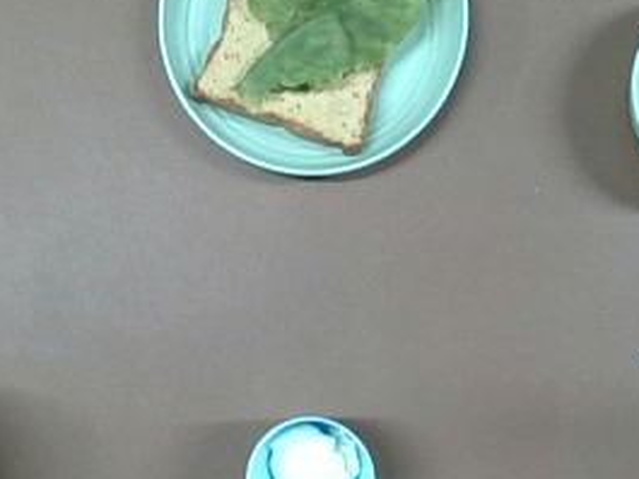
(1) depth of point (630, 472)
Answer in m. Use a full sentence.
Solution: The distance from the camera to point (630, 472) is 0.620 metres.
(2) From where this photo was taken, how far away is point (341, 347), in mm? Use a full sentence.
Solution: In camera coordinates, point (341, 347) has a depth of 634 millimetres.
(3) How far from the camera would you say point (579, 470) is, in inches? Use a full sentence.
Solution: The z-distance from the camera to point (579, 470) is 24.5 inches.
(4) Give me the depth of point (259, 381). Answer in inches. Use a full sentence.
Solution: The z-distance from the camera to point (259, 381) is 24.9 inches.
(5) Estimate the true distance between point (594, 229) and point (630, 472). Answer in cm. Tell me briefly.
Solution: Straight-line distance, point (594, 229) to point (630, 472): 16.7 centimetres.
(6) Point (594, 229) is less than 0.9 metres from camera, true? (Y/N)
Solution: Y
